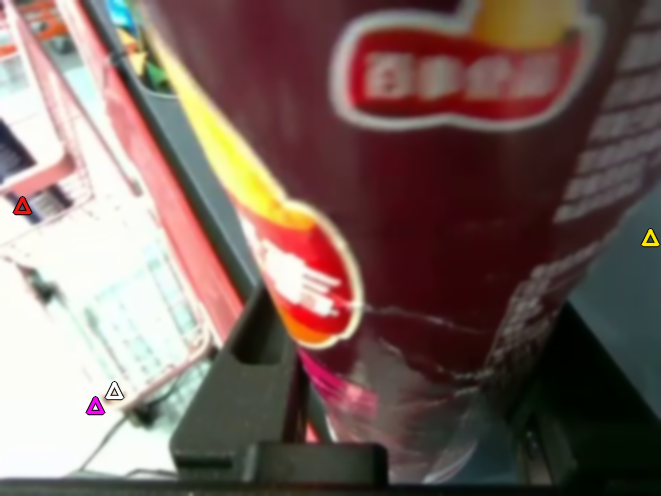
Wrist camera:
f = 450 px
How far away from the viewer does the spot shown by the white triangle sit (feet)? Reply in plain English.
Somewhere near 4.0 feet.
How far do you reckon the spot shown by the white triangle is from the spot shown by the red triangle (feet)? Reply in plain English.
~2.4 feet
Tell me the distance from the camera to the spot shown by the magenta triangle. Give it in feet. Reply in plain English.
About 4.0 feet from the camera.
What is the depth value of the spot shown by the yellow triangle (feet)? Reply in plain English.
Its depth is about 0.8 feet.
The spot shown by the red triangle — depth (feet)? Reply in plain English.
Close to 2.1 feet.
